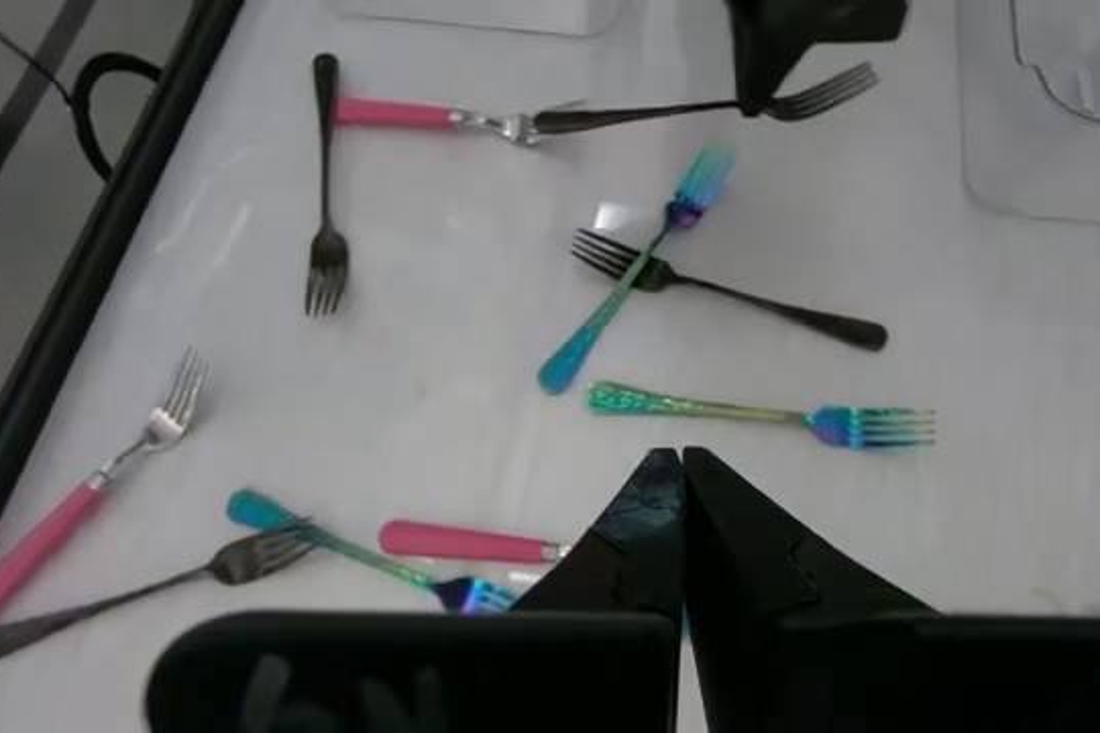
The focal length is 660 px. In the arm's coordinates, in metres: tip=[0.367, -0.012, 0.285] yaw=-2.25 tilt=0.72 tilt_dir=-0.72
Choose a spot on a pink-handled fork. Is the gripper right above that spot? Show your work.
Pink-handled fork: at (461, 542)
Where the gripper would land: (614, 586)
Error right in the image ≈ -0.088 m
Error up in the image ≈ 0.024 m
Image right, in the arm's axes = (cos(yaw), sin(yaw)) = (cos(-2.25), sin(-2.25)) = (-0.628, -0.778)
Image up, in the arm's axes = (-sin(yaw), cos(yaw)) = (0.778, -0.628)
Move = error right * image right + error up * image up = -0.088 * (-0.628, -0.778) + 0.024 * (0.778, -0.628) = (0.074, 0.053) m
Target = tip + move = (0.367, -0.012) + (0.074, 0.053) = (0.441, 0.041) m
Distance to move = sqrt(0.074^2 + 0.053^2) = 0.091 m
Lined up (within 0.02 m)? 0.091 >= 0.02, so no
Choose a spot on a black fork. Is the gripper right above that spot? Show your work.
Black fork: at (646, 113)
Where the gripper would land: (614, 586)
Error right in the image ≈ 0.025 m
Error up in the image ≈ 0.325 m
Image right, in the arm's axes = (cos(yaw), sin(yaw)) = (cos(-2.25), sin(-2.25)) = (-0.628, -0.778)
Image up, in the arm's axes = (-sin(yaw), cos(yaw)) = (0.778, -0.628)
Move = error right * image right + error up * image up = 0.025 * (-0.628, -0.778) + 0.325 * (0.778, -0.628) = (0.237, -0.224) m
Target = tip + move = (0.367, -0.012) + (0.237, -0.224) = (0.604, -0.236) m
Distance to move = sqrt(0.237^2 + (-0.224)^2) = 0.326 m
Lined up (within 0.02 m)? 0.326 >= 0.02, so no
